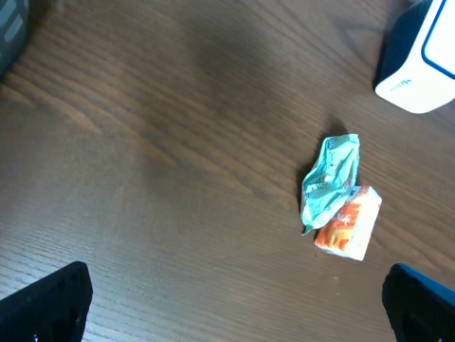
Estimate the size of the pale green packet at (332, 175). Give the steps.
True size ~ 12.4 cm
Edge pixels: (303, 231), (354, 134)
Apparent size = sqrt((354 - 303)**2 + (231 - 134)**2) = 110 px
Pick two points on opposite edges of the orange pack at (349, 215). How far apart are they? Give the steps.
True size ~ 7.5 cm
Edge pixels: (337, 254), (359, 186)
Apparent size = sqrt((359 - 337)**2 + (254 - 186)**2) = 71 px
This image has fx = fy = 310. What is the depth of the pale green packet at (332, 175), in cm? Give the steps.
Distance from the camera = focal length * true size / apparent size = 310 * 12.4 / 110 = 34.9 cm
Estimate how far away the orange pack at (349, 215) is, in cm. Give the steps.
Distance from the camera = focal length * true size / apparent size = 310 * 7.5 / 71 = 32.7 cm
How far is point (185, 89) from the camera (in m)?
0.317
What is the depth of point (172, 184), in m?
0.303
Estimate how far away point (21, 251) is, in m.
0.255
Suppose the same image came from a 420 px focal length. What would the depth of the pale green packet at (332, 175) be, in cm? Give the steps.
Distance from the camera = focal length * true size / apparent size = 420 * 12.4 / 110 = 47.3 cm
